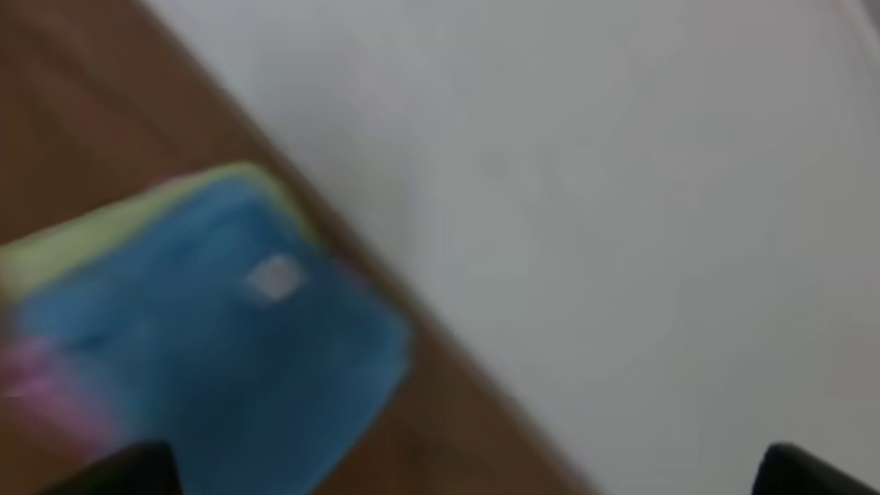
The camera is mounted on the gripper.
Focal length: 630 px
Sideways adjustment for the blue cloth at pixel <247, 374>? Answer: Left: 0.108 m
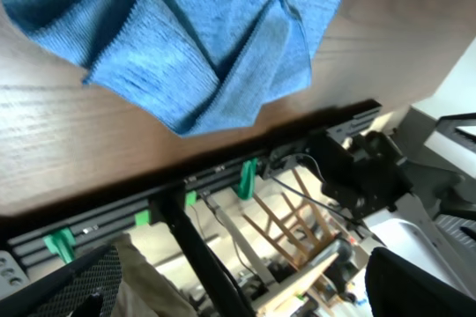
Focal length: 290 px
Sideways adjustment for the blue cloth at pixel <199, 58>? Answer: Left: 0.033 m
